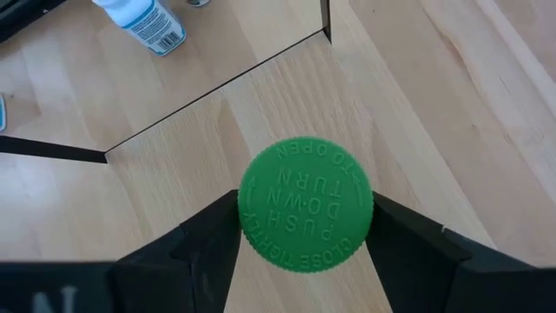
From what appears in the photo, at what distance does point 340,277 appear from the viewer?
7.29 inches

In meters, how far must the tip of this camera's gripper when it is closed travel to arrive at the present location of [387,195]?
0.097

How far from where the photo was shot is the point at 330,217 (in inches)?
3.44

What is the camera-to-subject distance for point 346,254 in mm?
87

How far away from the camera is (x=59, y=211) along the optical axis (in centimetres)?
28.8

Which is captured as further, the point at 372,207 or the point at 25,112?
the point at 25,112

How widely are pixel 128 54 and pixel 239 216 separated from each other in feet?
0.912

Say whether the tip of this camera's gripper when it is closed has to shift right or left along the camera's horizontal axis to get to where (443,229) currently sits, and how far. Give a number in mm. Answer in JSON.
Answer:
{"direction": "right", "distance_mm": 32}

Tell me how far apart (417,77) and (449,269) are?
204 millimetres

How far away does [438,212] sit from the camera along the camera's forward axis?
215mm

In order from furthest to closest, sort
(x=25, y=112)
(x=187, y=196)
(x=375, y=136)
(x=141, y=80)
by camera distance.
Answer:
(x=25, y=112)
(x=141, y=80)
(x=187, y=196)
(x=375, y=136)

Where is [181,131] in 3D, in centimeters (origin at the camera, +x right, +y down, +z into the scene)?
(-7.5, -1.9, 21.7)

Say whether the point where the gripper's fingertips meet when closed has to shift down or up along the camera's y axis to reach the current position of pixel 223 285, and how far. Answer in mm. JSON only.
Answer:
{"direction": "down", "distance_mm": 18}

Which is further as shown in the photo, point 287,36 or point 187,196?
point 287,36

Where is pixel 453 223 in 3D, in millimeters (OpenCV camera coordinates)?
(132, 51, 211)

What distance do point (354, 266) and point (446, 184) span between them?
9.9 cm

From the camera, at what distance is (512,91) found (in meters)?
0.213

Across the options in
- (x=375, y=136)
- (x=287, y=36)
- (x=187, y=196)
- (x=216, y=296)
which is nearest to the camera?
(x=216, y=296)

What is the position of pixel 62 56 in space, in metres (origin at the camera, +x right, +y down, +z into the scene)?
(-0.239, -0.111, 0.310)

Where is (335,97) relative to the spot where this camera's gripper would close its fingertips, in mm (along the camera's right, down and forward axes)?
(29, -59, 88)

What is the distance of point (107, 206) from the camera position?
277 mm

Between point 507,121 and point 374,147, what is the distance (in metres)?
0.113

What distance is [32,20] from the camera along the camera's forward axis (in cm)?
32.0

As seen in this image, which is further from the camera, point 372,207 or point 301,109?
point 301,109

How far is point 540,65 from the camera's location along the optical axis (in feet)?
0.691

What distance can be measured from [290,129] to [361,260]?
3.92 inches

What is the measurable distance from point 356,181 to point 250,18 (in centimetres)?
23.2
